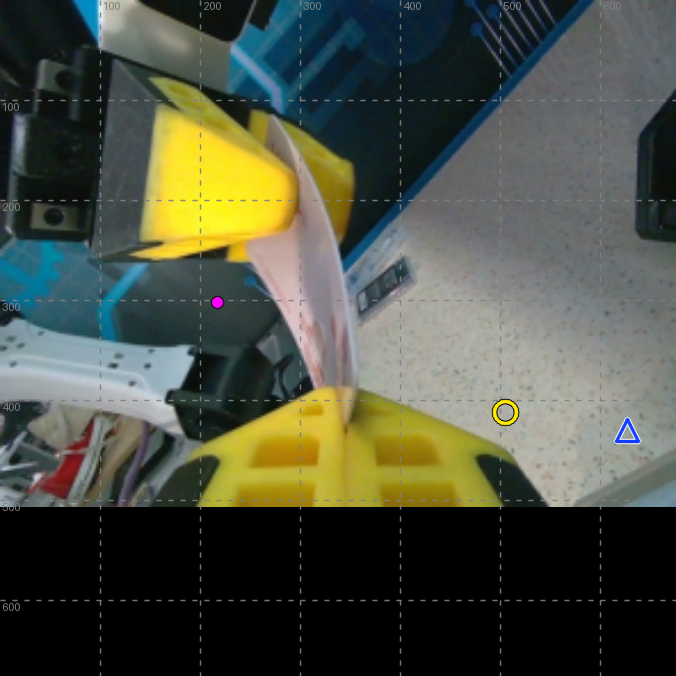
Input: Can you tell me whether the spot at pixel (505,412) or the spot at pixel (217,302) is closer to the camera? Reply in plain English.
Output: The spot at pixel (505,412) is closer to the camera.
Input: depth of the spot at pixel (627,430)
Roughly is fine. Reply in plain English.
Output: I'd say 23 cm.
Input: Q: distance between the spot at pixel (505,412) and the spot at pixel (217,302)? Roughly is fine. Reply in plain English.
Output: It comes to 50 cm.
